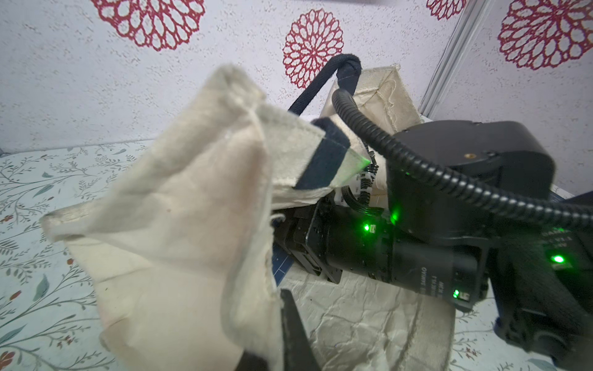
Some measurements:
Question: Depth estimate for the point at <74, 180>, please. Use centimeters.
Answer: 38cm

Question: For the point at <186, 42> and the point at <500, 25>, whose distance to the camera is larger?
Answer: the point at <500, 25>

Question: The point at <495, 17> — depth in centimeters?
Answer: 56cm

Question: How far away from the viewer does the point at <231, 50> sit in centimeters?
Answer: 47cm

